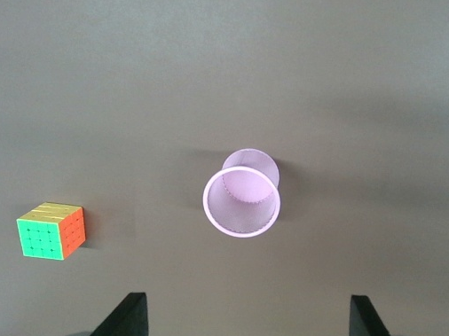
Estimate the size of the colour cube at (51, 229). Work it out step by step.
True size ≈ 8.3 cm
Endpoints: (51, 203), (51, 259)
Apparent size = 259 - 203 = 56 px
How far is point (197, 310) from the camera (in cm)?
57.4
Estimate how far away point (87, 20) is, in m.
0.427
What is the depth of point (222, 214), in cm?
43.3
